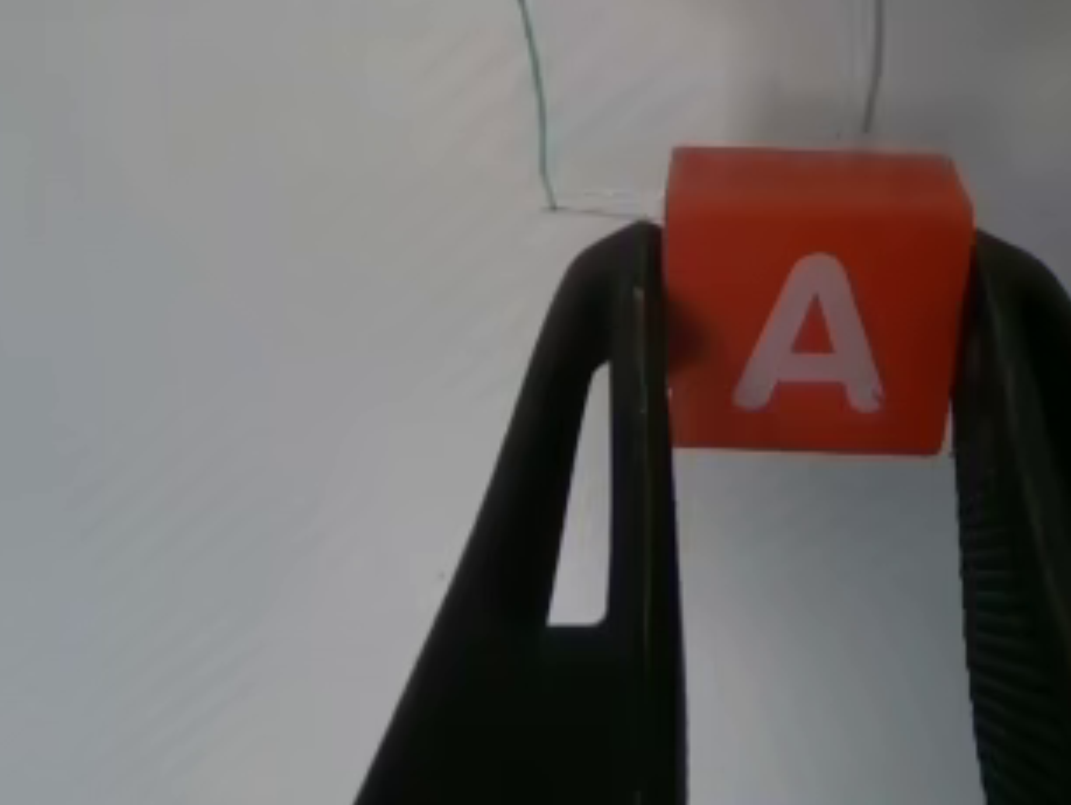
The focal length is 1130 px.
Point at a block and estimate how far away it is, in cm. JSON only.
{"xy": [813, 239], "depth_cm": 10.9}
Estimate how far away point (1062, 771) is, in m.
0.07
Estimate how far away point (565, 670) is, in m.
0.07
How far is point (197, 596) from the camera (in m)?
0.19
